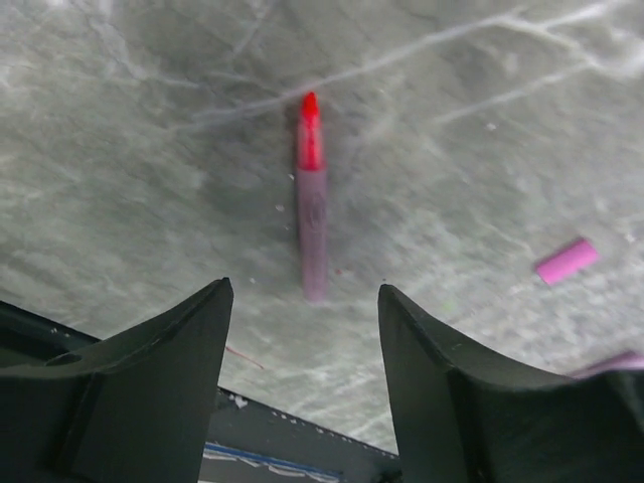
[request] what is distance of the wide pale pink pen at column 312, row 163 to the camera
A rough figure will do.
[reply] Around 14 cm.
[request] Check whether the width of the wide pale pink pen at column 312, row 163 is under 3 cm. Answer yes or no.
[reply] Yes.
